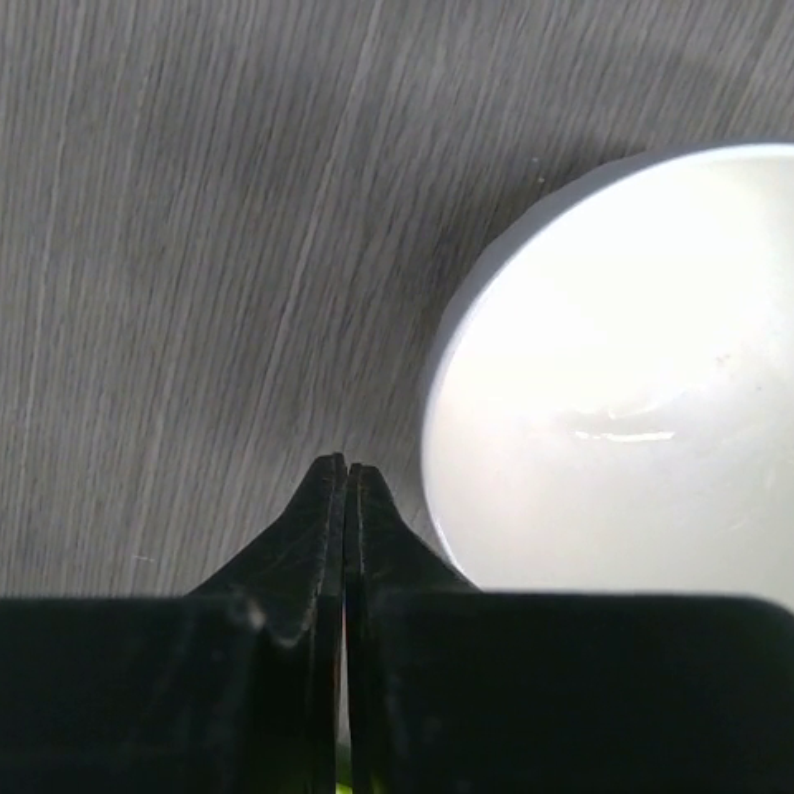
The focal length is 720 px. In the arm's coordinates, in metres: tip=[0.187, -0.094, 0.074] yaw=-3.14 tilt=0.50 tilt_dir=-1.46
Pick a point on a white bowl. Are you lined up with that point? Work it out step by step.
White bowl: at (718, 364)
Going straight down, the gripper lands at: (362, 370)
Gap right in the image: about 0.095 m
Gap up in the image: about 0.011 m
Image right, in the arm's axes = (cos(yaw), sin(yaw)) = (cos(-3.14), sin(-3.14)) = (-1.000, -0.002)
Image up, in the arm's axes = (-sin(yaw), cos(yaw)) = (0.002, -1.000)
Move = gap right * image right + gap up * image up = 0.095 * (-1.000, -0.002) + 0.011 * (0.002, -1.000) = (-0.095, -0.011) m
New position = tip + move = (0.187, -0.094) + (-0.095, -0.011) = (0.092, -0.105) m
Distance to move = sqrt((-0.095)^2 + (-0.011)^2) = 0.096 m
Lined up (within 0.02 m)? 0.096 >= 0.02, so no
